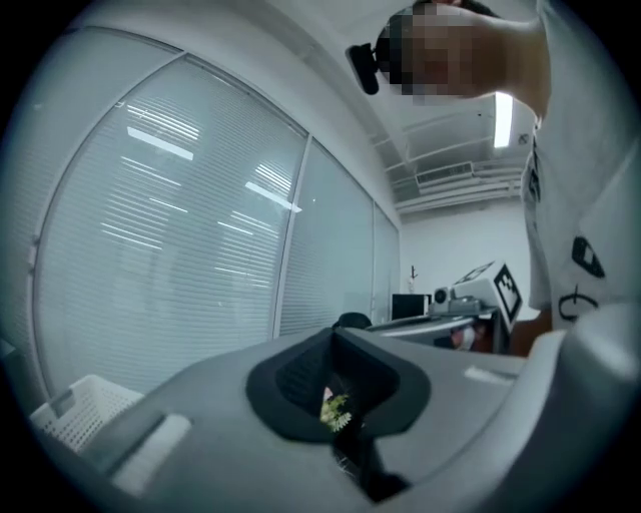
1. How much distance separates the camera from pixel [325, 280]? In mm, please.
Around 1002 mm.
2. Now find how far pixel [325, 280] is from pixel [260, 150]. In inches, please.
Straight line: 35.3 in.
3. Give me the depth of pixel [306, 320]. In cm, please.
Close to 85.3 cm.
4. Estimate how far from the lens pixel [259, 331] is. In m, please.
It's about 0.648 m away.
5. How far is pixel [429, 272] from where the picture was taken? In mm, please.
Roughly 2122 mm.
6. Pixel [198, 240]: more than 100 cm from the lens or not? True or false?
False
